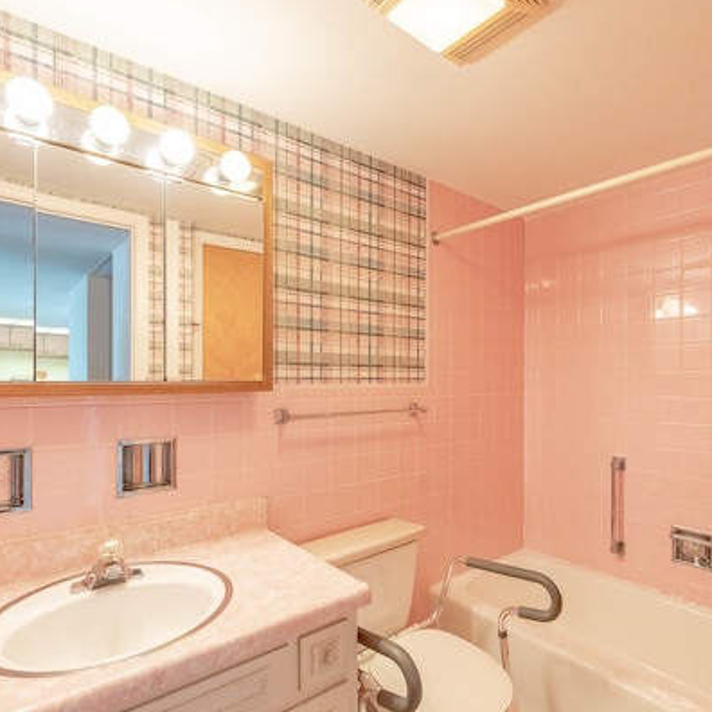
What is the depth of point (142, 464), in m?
1.25
